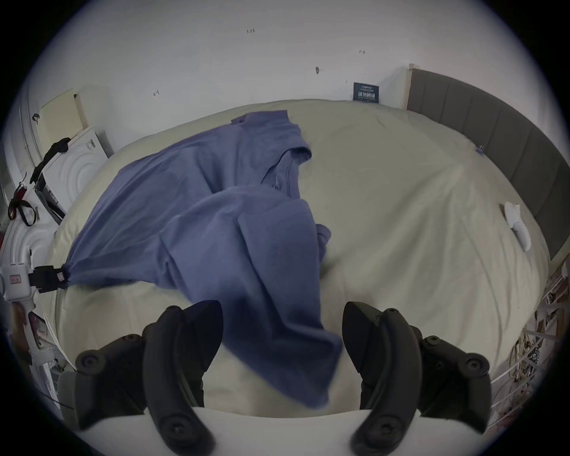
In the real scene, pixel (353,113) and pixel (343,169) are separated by 43.4 cm, point to point.
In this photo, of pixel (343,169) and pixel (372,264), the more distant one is pixel (343,169).
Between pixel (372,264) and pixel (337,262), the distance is 3.6 cm.
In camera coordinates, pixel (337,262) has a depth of 15.4 cm.
